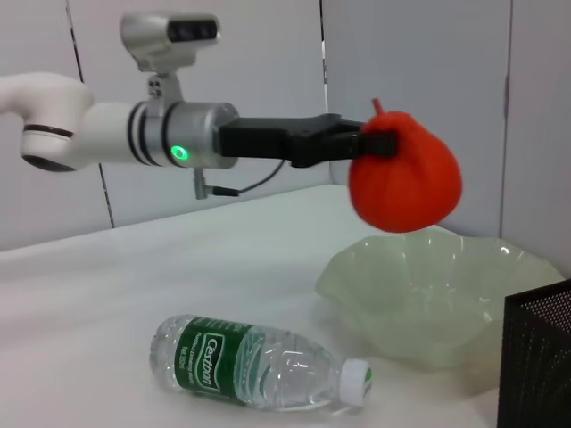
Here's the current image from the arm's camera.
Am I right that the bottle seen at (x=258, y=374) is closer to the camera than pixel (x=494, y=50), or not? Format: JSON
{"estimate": true}
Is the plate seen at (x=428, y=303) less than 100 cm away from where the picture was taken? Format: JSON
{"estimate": true}
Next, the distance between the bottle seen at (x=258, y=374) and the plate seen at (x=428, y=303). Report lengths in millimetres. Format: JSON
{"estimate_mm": 231}
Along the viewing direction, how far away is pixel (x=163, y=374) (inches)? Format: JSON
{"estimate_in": 17.1}
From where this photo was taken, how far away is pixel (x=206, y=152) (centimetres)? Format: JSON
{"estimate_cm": 44.7}
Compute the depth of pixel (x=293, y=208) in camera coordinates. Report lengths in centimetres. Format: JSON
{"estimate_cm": 90.3}
